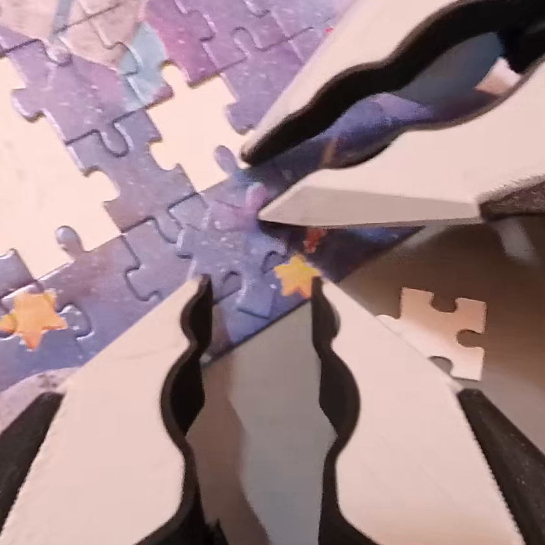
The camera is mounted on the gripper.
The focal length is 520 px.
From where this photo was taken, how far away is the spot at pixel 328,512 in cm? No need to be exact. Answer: 7
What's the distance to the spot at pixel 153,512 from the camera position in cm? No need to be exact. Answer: 7
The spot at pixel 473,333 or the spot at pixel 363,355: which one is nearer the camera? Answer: spot at pixel 363,355
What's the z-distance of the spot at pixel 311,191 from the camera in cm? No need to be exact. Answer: 14
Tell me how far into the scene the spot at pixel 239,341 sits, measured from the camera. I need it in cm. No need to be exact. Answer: 16
